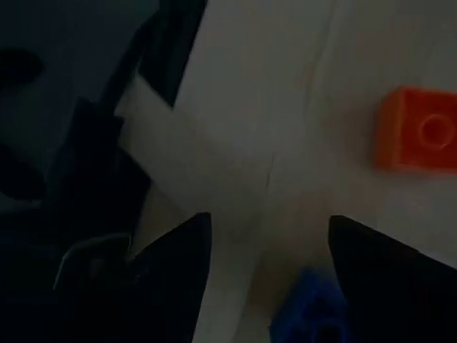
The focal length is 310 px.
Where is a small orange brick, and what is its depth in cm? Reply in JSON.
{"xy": [428, 131], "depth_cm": 11.9}
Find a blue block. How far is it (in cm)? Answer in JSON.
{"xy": [312, 295], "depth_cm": 12.4}
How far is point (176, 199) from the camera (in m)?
0.139
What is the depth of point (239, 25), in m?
0.142
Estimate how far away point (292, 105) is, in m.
0.140
